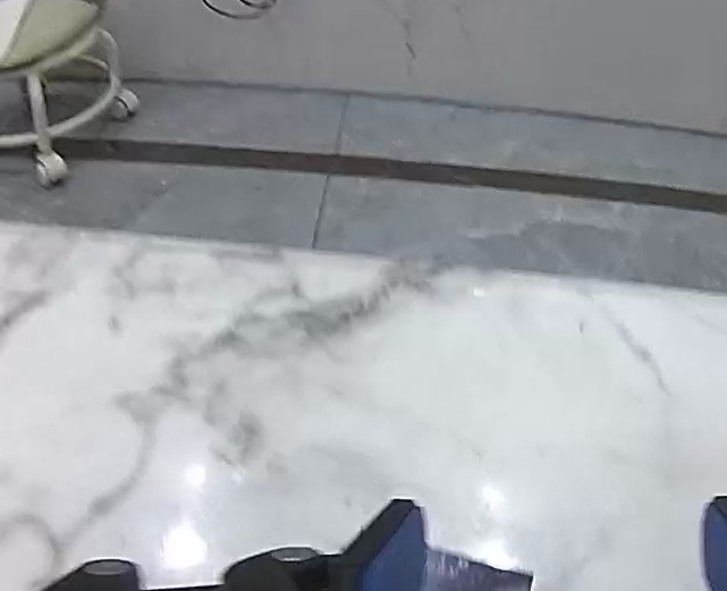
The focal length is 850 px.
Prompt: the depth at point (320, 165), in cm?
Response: I'd say 124.2 cm.

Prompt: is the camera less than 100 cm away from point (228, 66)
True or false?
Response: false

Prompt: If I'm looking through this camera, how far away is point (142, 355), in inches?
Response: Somewhere near 14.1 in.

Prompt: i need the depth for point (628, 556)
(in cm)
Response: It's about 28.5 cm away.

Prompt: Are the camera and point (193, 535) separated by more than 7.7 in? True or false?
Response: true

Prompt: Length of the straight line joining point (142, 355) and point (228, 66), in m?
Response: Somewhere around 1.128 m.

